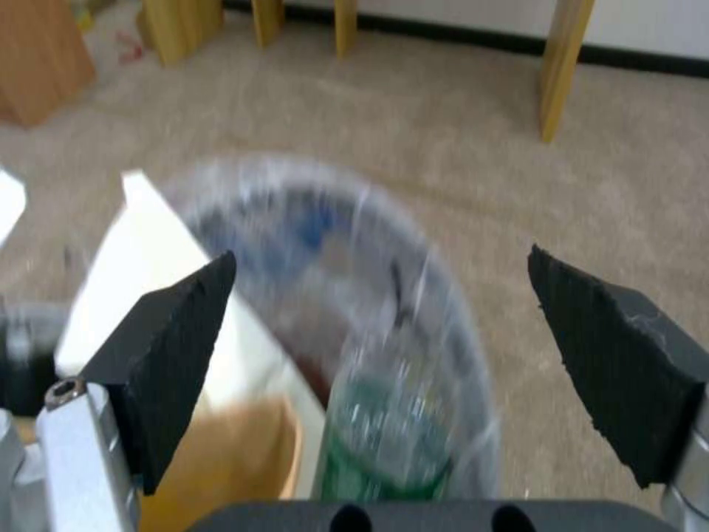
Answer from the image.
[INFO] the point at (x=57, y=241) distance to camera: 0.844 m
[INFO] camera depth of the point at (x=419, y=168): 0.954 m
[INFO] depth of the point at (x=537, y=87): 1.179 m
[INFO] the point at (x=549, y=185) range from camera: 0.905 m
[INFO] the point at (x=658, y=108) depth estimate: 1.091 m
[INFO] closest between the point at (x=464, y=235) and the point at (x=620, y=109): the point at (x=464, y=235)
